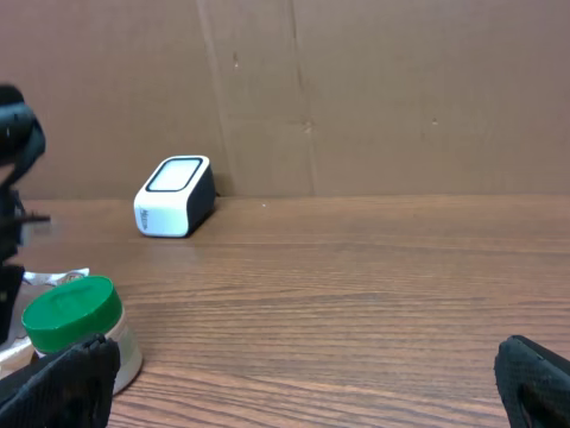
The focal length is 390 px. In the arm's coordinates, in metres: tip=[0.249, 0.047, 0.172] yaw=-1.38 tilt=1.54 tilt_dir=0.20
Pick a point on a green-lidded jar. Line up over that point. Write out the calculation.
Green-lidded jar: at (76, 310)
Going straight down, the gripper lands: below the picture
Error right in the picture ~ -0.197 m
Error up in the picture ~ 0.158 m
Picture right, in the arm's axes = (cos(yaw), sin(yaw)) = (cos(-1.38), sin(-1.38)) = (0.190, -0.982)
Picture up, in the arm's axes = (-sin(yaw), cos(yaw)) = (0.982, 0.190)
Move = error right * picture right + error up * picture up = -0.197 * (0.190, -0.982) + 0.158 * (0.982, 0.190) = (0.118, 0.223) m
Goal = tip + move = (0.249, 0.047) + (0.118, 0.223) = (0.367, 0.270) m
Length of the move = sqrt(0.118**2 + 0.223**2) = 0.252 m
Lined up already (within 0.02 m)? 0.252 >= 0.02, so no
